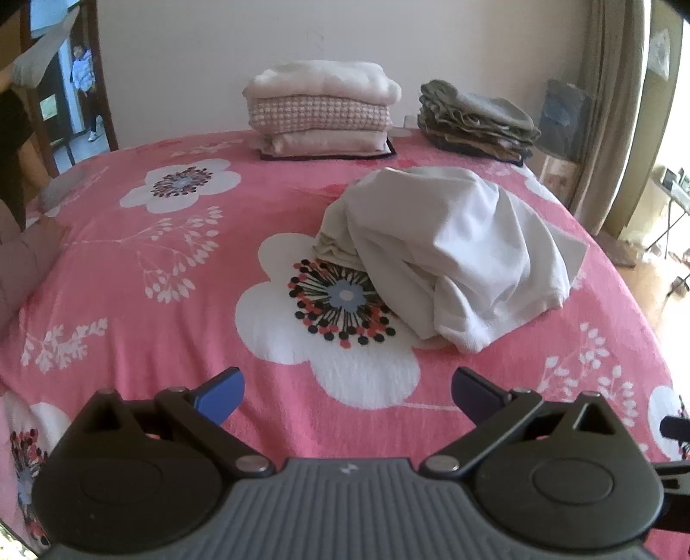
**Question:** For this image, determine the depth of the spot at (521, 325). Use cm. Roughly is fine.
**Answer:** 33 cm from the camera.

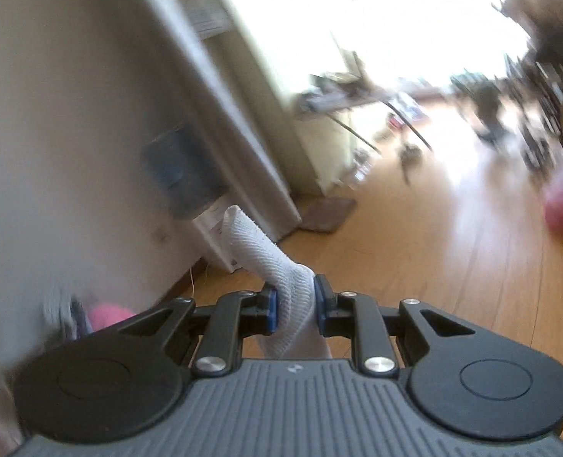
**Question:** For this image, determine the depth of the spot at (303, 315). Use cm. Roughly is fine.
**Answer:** 11 cm from the camera.

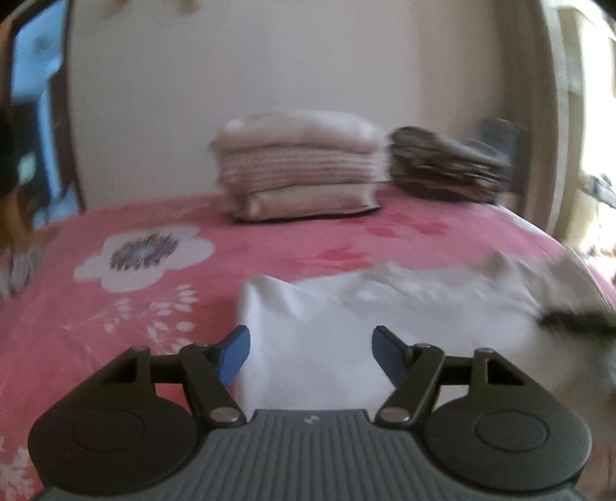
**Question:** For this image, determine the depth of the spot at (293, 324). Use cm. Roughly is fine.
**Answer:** 27 cm from the camera.

